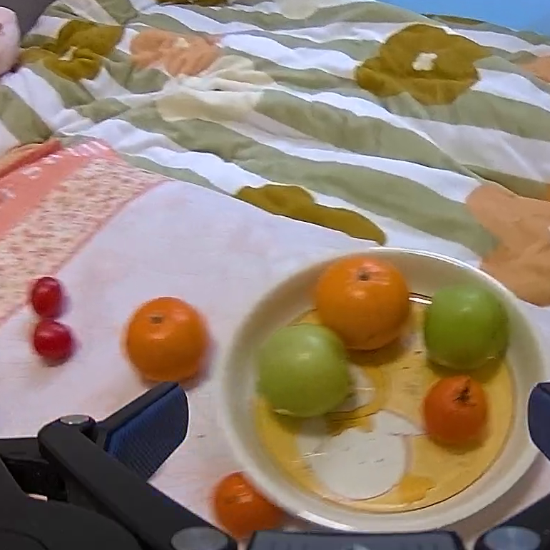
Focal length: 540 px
With the gripper fingers opening to 90 mm, is the small orange at 359,294 narrow enough to fit between them?
Yes
The camera is staying still. Which way should the small orange at 359,294 move so it's centred from side to side in the photo?
left
Along the camera's axes, how far is it from the bowl at 284,303 to the small orange at 359,294 in each of left/right, up/down and forward/back? Measure in mm. Positive means right and up and forward.
(50, 8, -33)
